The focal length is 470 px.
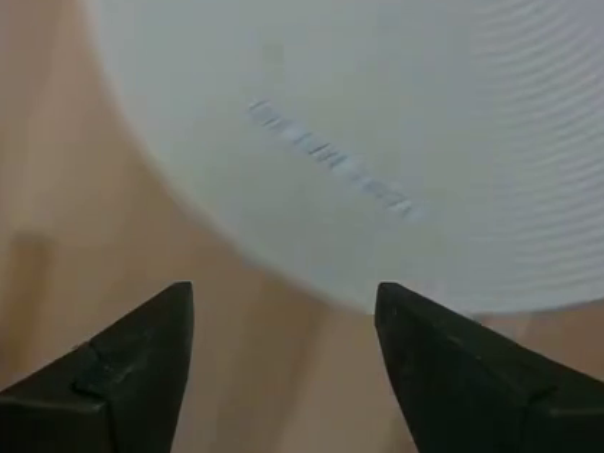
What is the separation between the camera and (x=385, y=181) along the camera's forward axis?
22.9 centimetres

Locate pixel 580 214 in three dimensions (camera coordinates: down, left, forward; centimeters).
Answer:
(-0.6, -13.1, 23.9)

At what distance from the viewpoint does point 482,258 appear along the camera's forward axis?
0.760 ft

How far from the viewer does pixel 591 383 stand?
0.224 ft

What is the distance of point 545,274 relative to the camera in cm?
23.6

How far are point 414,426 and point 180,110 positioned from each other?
18.6 centimetres

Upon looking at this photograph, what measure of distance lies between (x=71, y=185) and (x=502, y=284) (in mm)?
222

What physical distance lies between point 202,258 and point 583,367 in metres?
0.20

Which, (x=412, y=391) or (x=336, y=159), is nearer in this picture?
(x=412, y=391)

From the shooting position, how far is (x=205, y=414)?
9.77 inches

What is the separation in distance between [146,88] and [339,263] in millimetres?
131

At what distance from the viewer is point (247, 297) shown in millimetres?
239

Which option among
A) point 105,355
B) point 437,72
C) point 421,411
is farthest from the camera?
point 437,72

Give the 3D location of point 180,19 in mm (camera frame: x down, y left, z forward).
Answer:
(-103, 60, 224)

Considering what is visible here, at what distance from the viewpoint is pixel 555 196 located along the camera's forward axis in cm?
23.2

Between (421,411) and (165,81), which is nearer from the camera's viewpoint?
(421,411)

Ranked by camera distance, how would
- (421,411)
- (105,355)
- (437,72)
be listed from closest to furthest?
(105,355) → (421,411) → (437,72)

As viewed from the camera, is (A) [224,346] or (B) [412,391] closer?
(B) [412,391]

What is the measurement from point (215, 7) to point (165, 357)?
0.638ft

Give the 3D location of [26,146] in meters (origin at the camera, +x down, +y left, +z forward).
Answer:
(-0.043, 0.148, 0.233)

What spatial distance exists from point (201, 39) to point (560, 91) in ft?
0.56

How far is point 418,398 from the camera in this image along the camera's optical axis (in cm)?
9.0

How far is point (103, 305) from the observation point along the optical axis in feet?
0.79
